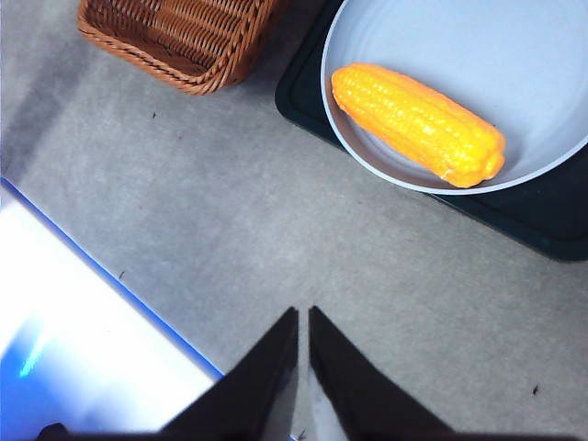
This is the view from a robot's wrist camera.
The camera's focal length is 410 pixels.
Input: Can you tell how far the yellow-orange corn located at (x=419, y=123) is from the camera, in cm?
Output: 27
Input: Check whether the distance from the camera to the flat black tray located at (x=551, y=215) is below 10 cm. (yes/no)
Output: No.
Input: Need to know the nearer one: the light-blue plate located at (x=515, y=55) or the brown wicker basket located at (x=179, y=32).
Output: light-blue plate
